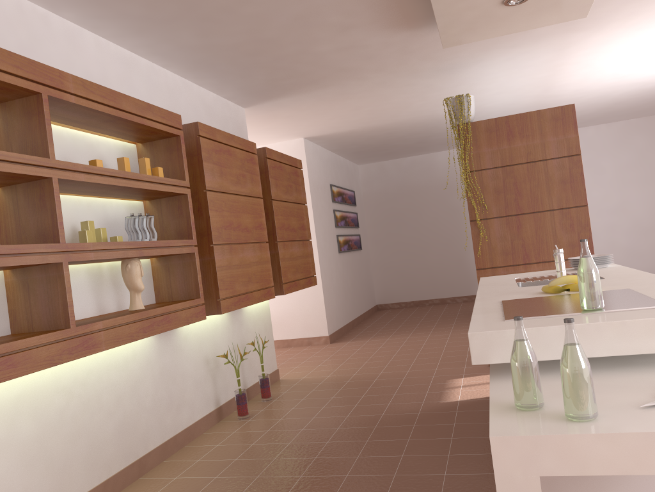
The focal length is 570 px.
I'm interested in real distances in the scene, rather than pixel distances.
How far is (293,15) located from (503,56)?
2.09 m

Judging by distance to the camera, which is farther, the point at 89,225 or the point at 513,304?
the point at 89,225

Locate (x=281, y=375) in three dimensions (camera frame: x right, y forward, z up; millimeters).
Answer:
(-432, 5362, -1218)

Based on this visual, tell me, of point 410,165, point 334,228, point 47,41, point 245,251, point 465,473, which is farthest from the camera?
point 410,165

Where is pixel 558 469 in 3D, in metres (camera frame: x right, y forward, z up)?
(0.50, 1.23, -0.48)

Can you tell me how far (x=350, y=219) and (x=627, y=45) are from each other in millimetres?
4585

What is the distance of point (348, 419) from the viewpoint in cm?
369

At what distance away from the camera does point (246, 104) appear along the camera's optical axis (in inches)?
199

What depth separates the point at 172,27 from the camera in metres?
3.28

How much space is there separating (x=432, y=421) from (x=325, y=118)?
3.58m

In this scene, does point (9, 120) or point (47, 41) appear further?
point (47, 41)

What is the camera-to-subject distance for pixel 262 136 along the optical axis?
6491 millimetres

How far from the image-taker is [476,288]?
9.23 m

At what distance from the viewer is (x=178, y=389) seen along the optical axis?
3598mm

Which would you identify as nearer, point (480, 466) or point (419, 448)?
point (480, 466)

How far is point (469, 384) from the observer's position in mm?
4186

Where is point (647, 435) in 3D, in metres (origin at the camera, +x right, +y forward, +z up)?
(0.66, 1.18, -0.39)

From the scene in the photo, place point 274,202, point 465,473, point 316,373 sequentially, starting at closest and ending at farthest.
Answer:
point 465,473 → point 274,202 → point 316,373

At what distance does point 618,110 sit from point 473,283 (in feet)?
10.8

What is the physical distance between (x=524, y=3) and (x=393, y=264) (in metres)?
6.58

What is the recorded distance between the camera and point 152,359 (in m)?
3.37

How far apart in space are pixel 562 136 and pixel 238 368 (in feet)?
10.00

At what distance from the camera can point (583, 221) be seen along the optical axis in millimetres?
4419
